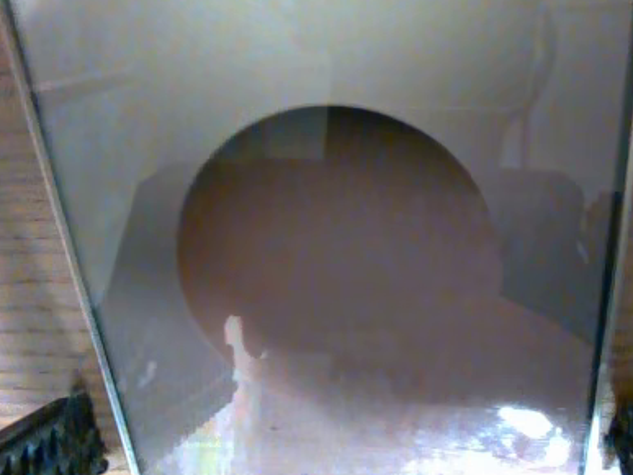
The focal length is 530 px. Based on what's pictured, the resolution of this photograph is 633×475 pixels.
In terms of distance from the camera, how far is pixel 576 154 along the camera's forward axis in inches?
2.76

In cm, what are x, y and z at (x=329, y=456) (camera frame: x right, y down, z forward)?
(0.2, 3.9, 9.4)

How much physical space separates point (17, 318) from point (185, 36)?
58mm

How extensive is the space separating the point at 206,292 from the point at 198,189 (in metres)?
0.017

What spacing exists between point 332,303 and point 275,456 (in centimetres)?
3.3

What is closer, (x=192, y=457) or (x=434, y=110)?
(x=434, y=110)

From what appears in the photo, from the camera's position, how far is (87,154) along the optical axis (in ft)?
0.255

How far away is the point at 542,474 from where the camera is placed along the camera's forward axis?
91 mm

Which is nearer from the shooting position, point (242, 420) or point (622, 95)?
point (622, 95)

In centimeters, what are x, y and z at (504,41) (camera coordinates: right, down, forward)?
(2.4, -2.5, 6.5)

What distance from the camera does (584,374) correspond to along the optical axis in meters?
0.083

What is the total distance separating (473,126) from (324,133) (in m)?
0.020

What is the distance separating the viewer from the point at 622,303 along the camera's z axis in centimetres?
8.1

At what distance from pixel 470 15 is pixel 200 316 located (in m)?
0.059

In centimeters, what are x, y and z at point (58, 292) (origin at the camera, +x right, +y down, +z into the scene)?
(-4.3, 0.9, 9.3)

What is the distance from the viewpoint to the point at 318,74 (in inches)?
2.74

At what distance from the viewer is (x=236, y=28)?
68 millimetres

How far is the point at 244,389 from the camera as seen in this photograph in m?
0.091

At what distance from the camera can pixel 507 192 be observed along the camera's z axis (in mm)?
73

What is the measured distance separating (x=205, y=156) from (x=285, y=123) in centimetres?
1.2
